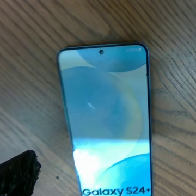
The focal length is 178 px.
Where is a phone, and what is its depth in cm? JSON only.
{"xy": [105, 114], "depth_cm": 16.6}
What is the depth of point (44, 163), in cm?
19.2
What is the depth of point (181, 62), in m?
0.16
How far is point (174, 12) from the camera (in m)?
0.15
